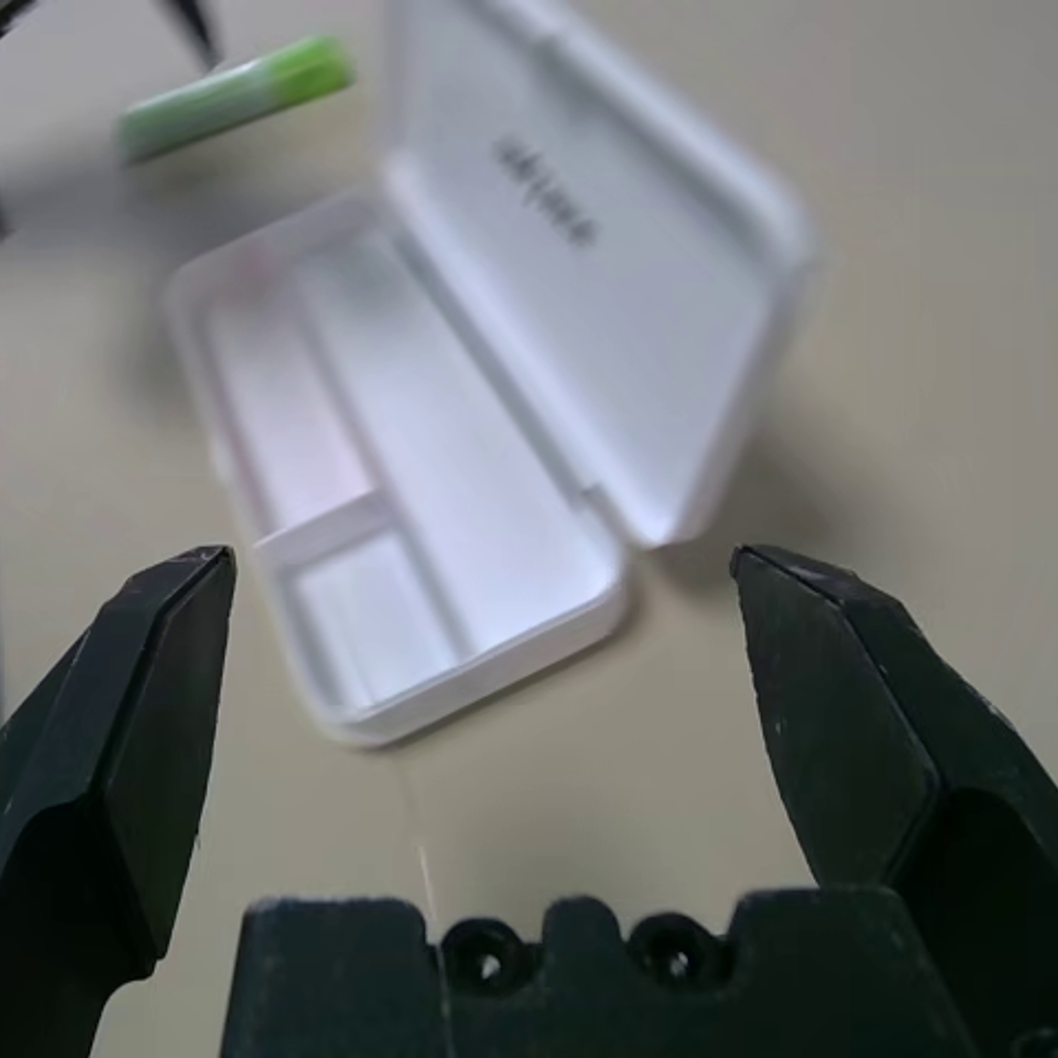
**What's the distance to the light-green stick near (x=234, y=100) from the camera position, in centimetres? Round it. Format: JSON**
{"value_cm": 39}

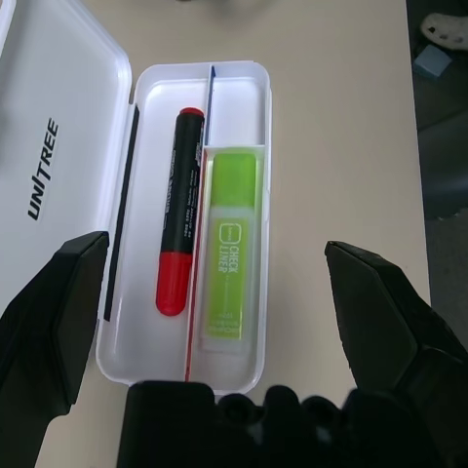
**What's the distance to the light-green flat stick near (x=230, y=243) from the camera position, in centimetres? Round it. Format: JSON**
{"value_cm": 21}

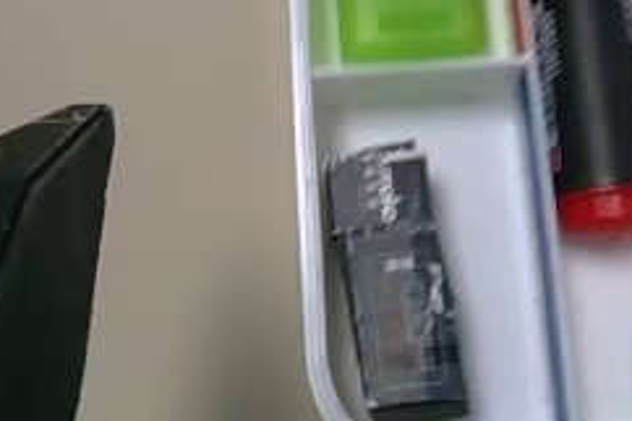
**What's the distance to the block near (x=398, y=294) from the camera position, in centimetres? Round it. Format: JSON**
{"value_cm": 15}

